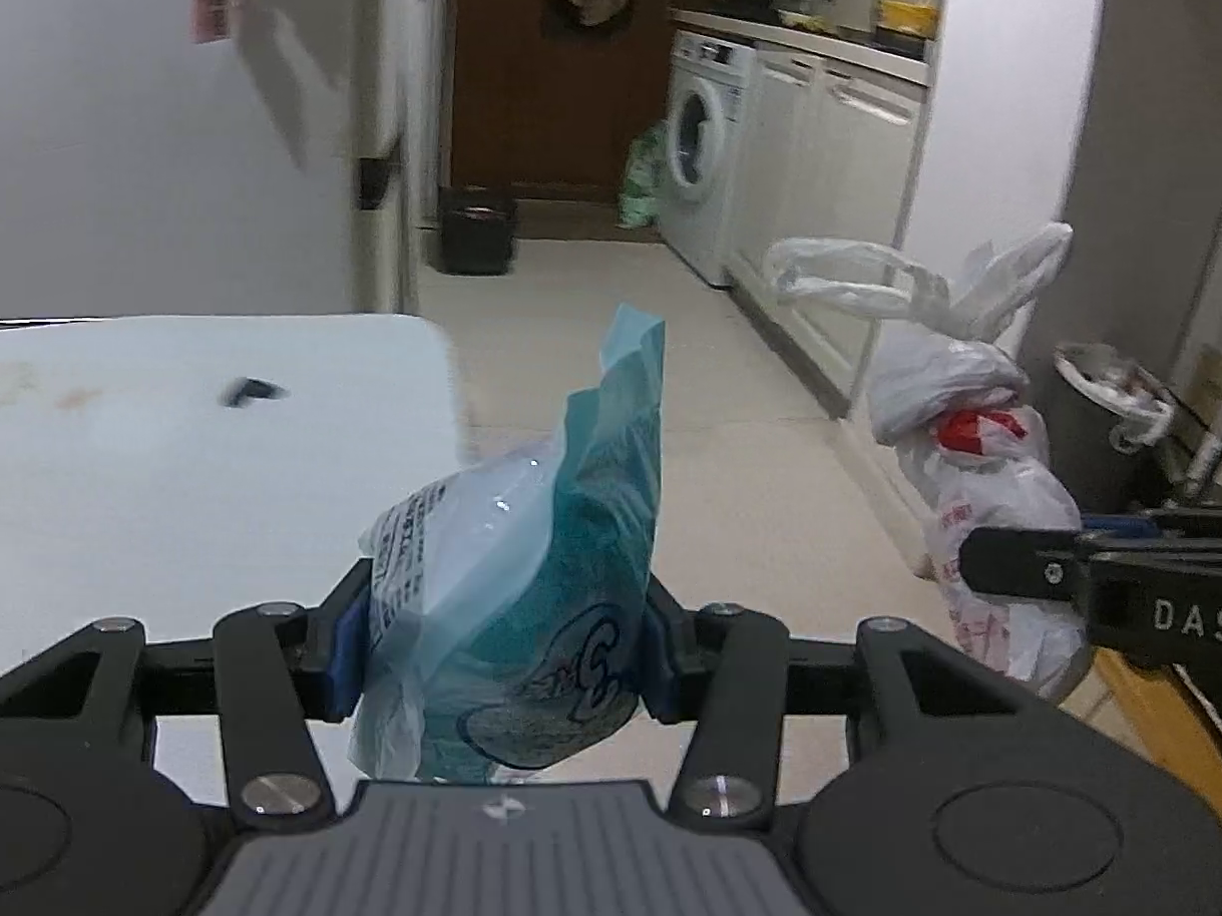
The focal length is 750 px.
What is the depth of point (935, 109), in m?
1.219
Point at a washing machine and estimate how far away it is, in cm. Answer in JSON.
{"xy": [712, 71], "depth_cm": 226.0}
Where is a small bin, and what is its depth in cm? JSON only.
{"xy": [478, 220], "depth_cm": 236.2}
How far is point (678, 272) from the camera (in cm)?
259.5
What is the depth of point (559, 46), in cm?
271.2
